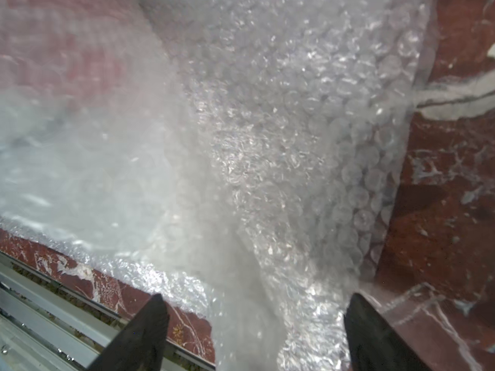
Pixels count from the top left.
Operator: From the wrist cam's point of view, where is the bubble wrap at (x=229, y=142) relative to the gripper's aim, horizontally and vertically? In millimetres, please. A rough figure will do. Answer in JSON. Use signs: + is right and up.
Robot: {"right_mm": -16, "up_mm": 28}
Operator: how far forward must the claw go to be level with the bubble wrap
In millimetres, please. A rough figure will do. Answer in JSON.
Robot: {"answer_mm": 79}
